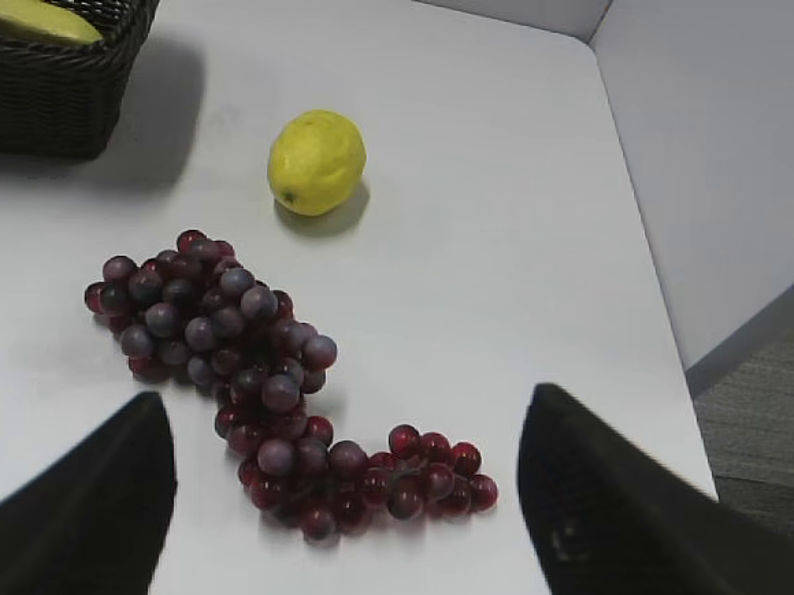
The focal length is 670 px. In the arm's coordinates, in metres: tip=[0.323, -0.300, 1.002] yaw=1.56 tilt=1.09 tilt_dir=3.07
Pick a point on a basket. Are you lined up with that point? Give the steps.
Basket: pixel (29, 96)
Going straight down, the gripper lands: below the image
Gap right in the image ≈ -0.161 m
Gap up in the image ≈ 0.274 m
Image right, in the arm's axes = (cos(yaw), sin(yaw)) = (cos(1.56), sin(1.56)) = (0.011, 1.000)
Image up, in the arm's axes = (-sin(yaw), cos(yaw)) = (-1.000, 0.011)
Move = gap right × image right + gap up × image up = -0.161 × (0.011, 1.000) + 0.274 × (-1.000, 0.011) = (-0.276, -0.158) m
Goal = tip + move = (0.323, -0.300) + (-0.276, -0.158) = (0.047, -0.458) m
Length of the move = √((-0.276)² + (-0.158)²) = 0.318 m
Lined up (within 0.02 m)? 0.318 ≥ 0.02, so no
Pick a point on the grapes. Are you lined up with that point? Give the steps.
Grapes: pixel (262, 371)
Going straight down, the gripper lands: below the image
Gap right in the image ≈ -0.020 m
Gap up in the image ≈ 0.115 m
Image right, in the arm's axes = (cos(yaw), sin(yaw)) = (cos(1.56), sin(1.56)) = (0.011, 1.000)
Image up, in the arm's axes = (-sin(yaw), cos(yaw)) = (-1.000, 0.011)
Move = gap right × image right + gap up × image up = -0.020 × (0.011, 1.000) + 0.115 × (-1.000, 0.011) = (-0.115, -0.019) m
Goal = tip + move = (0.323, -0.300) + (-0.115, -0.019) = (0.208, -0.319) m
Length of the move = √((-0.115)² + (-0.019)²) = 0.117 m
Lined up (within 0.02 m)? 0.117 ≥ 0.02, so no
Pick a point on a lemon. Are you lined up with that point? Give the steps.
Lemon: pixel (316, 163)
Going straight down, the gripper lands: below the image
Gap right in the image ≈ 0.002 m
Gap up in the image ≈ 0.257 m
Image right, in the arm's axes = (cos(yaw), sin(yaw)) = (cos(1.56), sin(1.56)) = (0.011, 1.000)
Image up, in the arm's axes = (-sin(yaw), cos(yaw)) = (-1.000, 0.011)
Move = gap right × image right + gap up × image up = 0.002 × (0.011, 1.000) + 0.257 × (-1.000, 0.011) = (-0.257, 0.005) m
Goal = tip + move = (0.323, -0.300) + (-0.257, 0.005) = (0.066, -0.295) m
Length of the move = √((-0.257)² + 0.005²) = 0.257 m
Lined up (within 0.02 m)? 0.257 ≥ 0.02, so no
